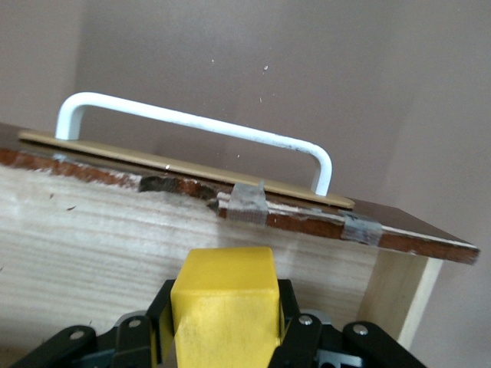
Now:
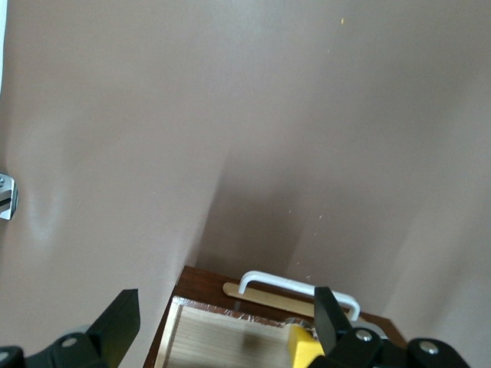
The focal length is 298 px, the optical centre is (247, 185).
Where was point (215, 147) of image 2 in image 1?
out of view
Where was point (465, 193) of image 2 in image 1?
out of view
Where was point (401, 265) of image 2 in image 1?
[410, 150]
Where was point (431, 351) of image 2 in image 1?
on the gripper
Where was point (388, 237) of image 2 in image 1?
[384, 99]
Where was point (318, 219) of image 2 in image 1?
[264, 73]
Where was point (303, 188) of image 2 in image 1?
[230, 16]
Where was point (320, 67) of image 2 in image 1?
out of view
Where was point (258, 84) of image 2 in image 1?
out of view
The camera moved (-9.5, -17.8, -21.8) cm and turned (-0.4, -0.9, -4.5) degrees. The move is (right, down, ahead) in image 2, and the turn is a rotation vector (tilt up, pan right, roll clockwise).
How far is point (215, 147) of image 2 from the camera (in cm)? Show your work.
In image 1: out of view, so can't triangulate
Depth by eye ≈ 49.1 cm
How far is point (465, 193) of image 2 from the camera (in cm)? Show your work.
In image 1: out of view, so can't triangulate
Depth by eye ≈ 51.4 cm
